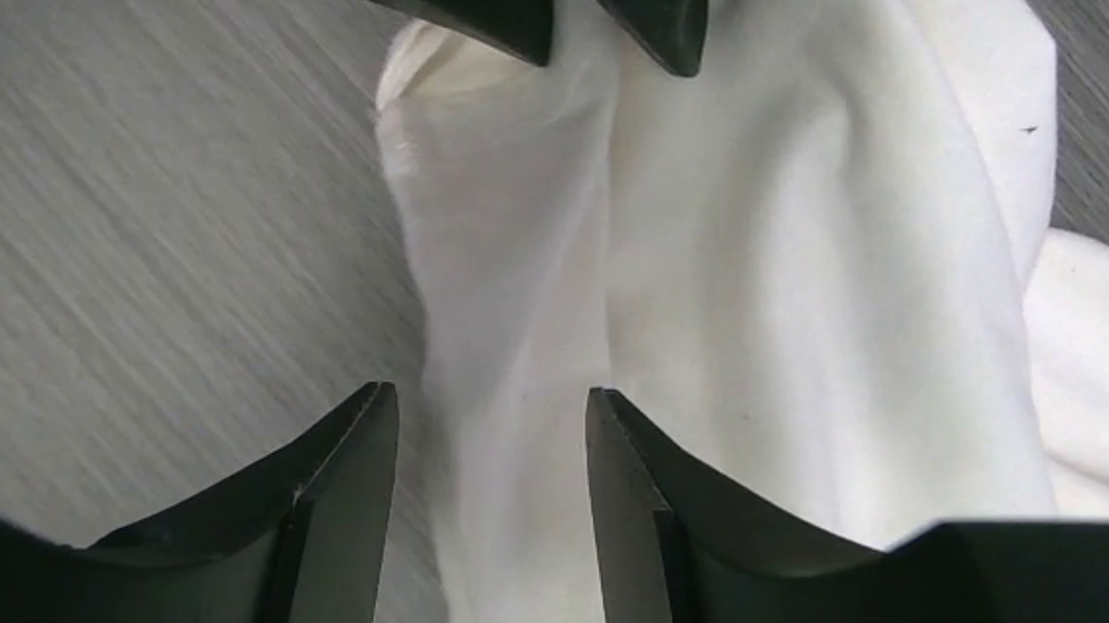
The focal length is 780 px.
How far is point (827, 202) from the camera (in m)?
0.146
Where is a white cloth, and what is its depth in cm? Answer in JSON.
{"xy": [781, 246], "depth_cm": 15.1}
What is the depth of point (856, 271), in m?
0.149
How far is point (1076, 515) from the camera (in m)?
0.189
